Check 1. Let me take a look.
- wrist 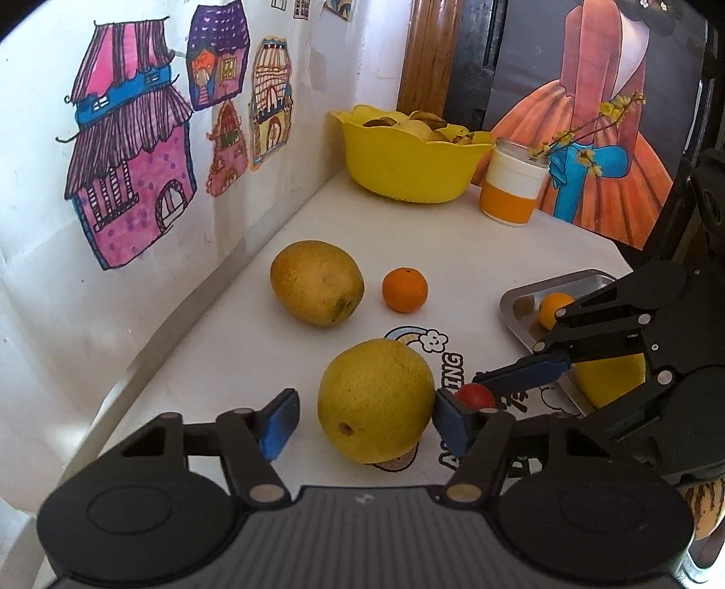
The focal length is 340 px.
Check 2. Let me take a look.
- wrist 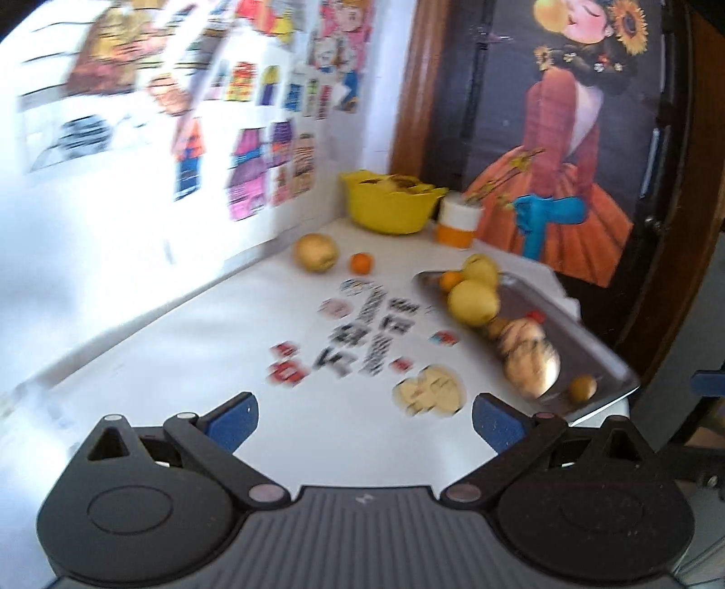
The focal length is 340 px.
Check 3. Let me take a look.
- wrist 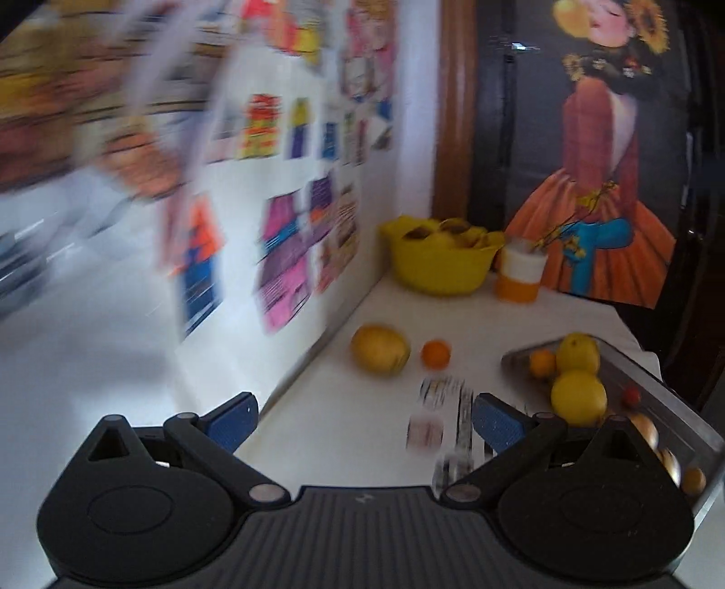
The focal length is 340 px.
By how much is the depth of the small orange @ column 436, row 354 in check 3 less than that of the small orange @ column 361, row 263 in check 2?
9.9 centimeters
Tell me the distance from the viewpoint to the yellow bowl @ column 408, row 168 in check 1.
Approximately 34.7 centimeters
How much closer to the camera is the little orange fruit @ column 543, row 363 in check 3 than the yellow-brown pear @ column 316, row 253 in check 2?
8.1 centimeters
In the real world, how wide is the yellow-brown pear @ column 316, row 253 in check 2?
Approximately 6.3 centimeters
